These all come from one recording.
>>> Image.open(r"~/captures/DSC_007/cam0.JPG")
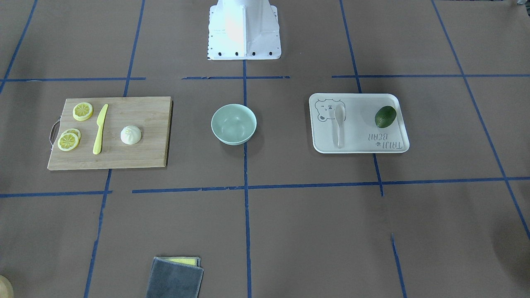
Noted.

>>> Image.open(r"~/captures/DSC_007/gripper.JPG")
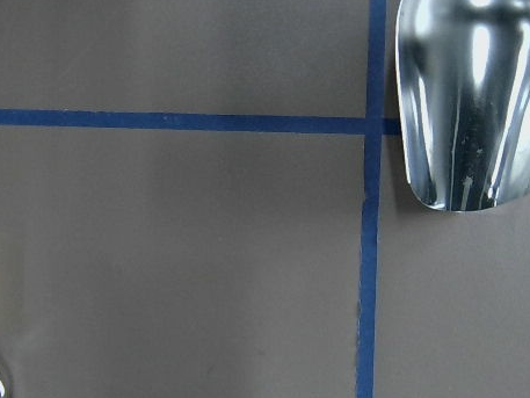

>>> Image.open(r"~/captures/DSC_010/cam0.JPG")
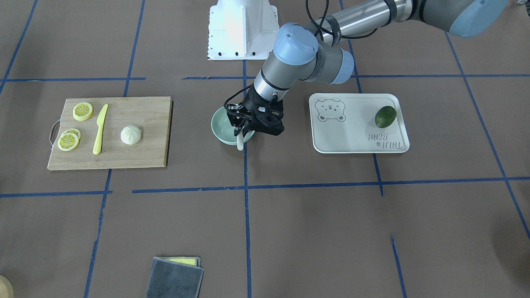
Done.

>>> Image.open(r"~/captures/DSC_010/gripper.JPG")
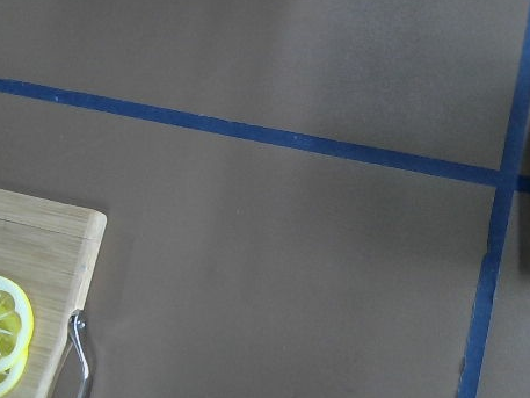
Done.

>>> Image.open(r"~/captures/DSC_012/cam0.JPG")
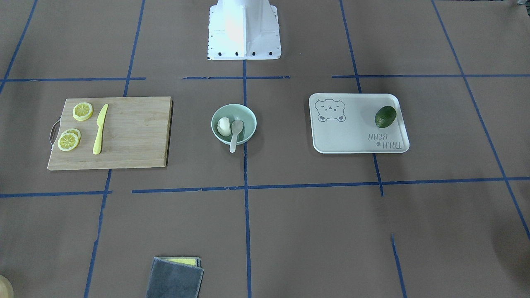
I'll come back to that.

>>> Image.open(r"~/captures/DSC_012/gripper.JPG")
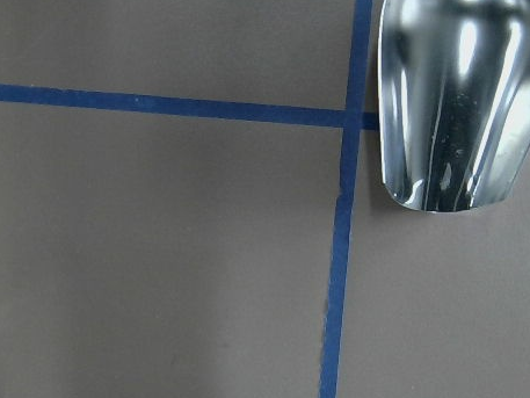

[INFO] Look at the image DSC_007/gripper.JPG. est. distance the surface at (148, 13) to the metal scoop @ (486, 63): 203 millimetres
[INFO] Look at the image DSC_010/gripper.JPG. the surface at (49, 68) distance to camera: 366 millimetres
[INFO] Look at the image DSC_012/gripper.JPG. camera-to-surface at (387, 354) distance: 319 millimetres
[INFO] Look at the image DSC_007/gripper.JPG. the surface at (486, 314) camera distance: 322 millimetres
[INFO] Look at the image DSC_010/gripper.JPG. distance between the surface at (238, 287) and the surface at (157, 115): 124 millimetres
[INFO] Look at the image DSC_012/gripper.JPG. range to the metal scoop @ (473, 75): 294 millimetres
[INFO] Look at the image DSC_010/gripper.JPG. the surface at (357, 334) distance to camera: 313 millimetres
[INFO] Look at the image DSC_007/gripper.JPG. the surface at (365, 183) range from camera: 329 millimetres
